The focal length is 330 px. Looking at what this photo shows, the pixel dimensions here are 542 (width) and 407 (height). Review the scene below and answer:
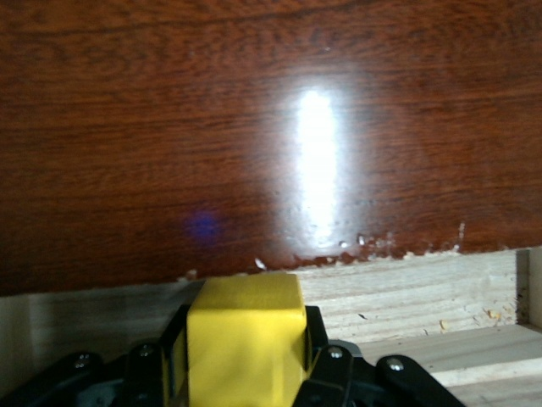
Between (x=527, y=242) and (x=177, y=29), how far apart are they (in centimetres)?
13.6

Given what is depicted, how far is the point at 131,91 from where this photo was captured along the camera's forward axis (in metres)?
0.09

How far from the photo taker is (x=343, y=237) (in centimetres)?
10.4

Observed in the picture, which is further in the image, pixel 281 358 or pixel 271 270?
pixel 281 358

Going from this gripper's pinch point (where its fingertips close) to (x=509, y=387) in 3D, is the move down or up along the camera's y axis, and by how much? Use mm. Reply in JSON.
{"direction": "down", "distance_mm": 33}

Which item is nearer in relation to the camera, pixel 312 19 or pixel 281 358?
pixel 312 19

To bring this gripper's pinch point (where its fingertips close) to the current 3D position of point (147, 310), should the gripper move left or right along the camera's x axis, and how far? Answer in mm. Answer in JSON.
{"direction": "left", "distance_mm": 58}

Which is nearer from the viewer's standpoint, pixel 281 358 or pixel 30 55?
pixel 30 55

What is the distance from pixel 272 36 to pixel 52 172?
7.6 cm

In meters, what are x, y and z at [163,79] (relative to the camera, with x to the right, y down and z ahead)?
(-0.032, -0.037, 0.096)

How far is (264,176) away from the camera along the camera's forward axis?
0.10 metres

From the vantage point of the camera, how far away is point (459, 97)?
11.0cm

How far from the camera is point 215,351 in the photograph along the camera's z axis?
0.438 ft

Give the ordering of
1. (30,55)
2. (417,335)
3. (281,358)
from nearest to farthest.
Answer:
(30,55)
(281,358)
(417,335)

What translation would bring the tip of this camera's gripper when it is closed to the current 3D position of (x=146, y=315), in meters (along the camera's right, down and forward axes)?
(-0.059, 0.001, 0.016)

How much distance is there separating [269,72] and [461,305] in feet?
0.64

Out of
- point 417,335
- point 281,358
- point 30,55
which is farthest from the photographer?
point 417,335

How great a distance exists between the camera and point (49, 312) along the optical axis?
17.2 centimetres

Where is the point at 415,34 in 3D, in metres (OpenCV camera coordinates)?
(0.047, -0.056, 0.107)

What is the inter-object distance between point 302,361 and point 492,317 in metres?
0.15

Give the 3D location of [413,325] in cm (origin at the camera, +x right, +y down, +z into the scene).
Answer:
(8.8, 7.5, 20.4)

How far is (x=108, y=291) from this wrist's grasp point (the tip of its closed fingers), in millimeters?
80

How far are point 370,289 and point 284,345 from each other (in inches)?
3.31

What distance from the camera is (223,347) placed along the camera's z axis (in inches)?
5.26

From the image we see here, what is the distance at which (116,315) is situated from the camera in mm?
178

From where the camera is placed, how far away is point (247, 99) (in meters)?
0.10

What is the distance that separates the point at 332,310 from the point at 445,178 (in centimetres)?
11.4
